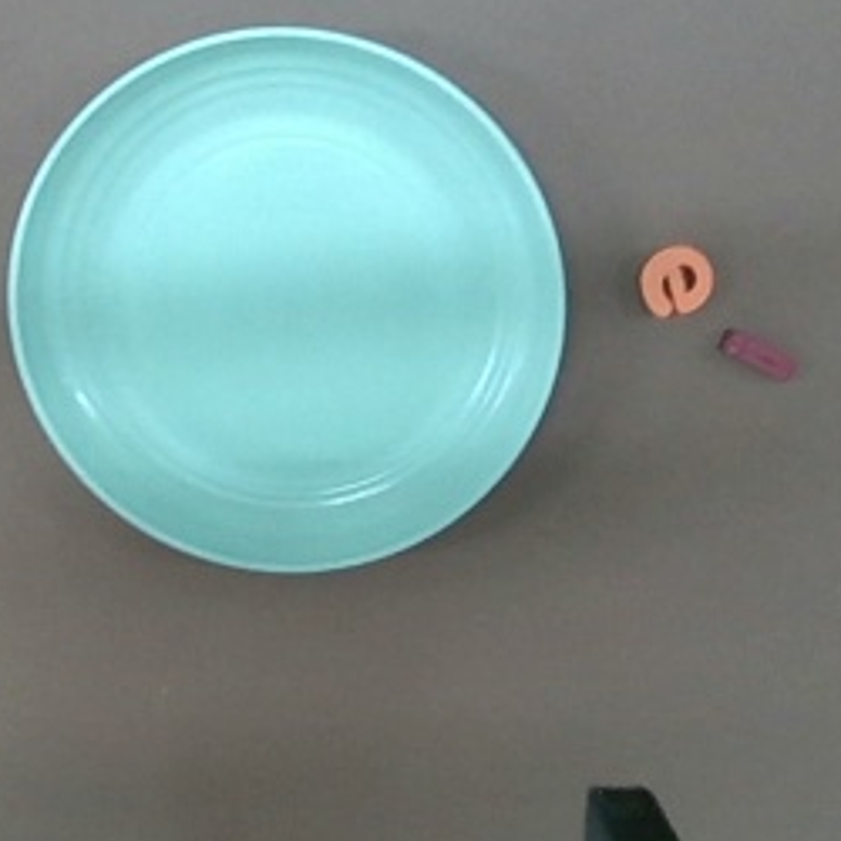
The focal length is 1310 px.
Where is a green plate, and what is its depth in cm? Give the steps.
Location: (287, 290)
Edge pixels: (11, 301), (563, 301)
Size in the image = 563 - 11 = 552 px
True size ≈ 19.6 cm
Depth = focal length * true size / size in the image = 1310 * 19.6 / 552 = 46.5 cm
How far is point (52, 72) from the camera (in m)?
0.474
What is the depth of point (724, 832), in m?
0.520
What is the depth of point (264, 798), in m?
0.533
